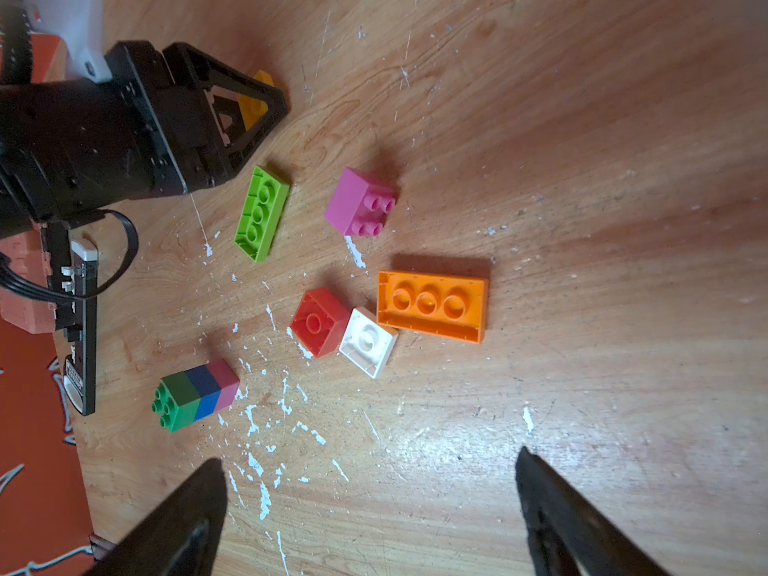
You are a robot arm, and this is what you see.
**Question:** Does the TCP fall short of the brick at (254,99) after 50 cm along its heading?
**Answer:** nope

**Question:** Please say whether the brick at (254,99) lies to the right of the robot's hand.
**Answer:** nope

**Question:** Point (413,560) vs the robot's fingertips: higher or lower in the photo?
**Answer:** lower

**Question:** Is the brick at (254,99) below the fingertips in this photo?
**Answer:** nope

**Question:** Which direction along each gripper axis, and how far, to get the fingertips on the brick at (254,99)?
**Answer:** left: 8.8 cm; up: 9.4 cm; forward: 20.8 cm

